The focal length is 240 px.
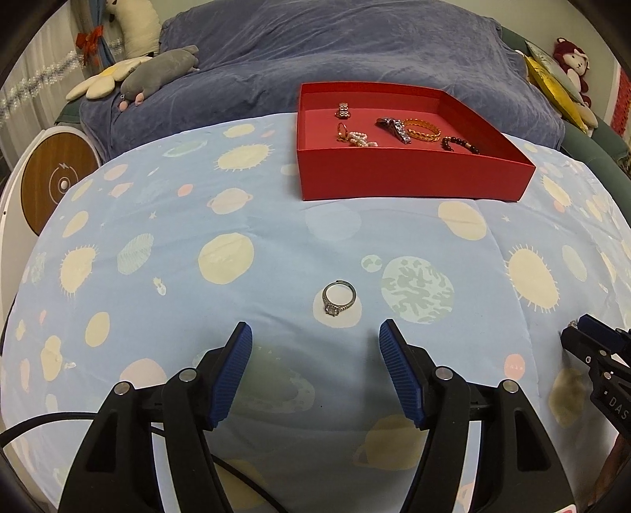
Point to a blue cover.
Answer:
(355, 43)

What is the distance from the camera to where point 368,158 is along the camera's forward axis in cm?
16.7

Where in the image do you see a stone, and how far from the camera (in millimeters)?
[338,297], 148 millimeters

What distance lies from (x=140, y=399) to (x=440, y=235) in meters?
0.209

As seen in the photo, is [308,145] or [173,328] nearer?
[173,328]

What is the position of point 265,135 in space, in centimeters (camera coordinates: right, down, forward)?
(-6.7, -16.9, 28.3)

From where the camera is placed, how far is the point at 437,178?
18.1 cm

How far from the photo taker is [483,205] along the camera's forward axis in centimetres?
19.4

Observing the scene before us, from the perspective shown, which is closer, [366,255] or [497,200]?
[366,255]

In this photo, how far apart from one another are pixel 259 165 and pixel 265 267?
13.4cm

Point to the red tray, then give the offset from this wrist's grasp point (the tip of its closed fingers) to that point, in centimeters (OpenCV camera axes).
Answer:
(414,173), offset (7.9, -10.9, 4.7)

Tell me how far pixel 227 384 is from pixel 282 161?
0.726 ft

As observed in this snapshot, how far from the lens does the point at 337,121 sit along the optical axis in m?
0.301

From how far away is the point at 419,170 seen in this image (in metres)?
0.175

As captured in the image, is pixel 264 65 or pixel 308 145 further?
pixel 264 65

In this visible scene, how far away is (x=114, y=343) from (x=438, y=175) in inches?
11.52

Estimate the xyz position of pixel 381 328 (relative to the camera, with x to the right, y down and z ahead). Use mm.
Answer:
(32, 32, 116)

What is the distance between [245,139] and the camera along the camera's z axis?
28.1 centimetres

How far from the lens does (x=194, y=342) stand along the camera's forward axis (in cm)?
13.3

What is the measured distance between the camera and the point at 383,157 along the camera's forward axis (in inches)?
6.53
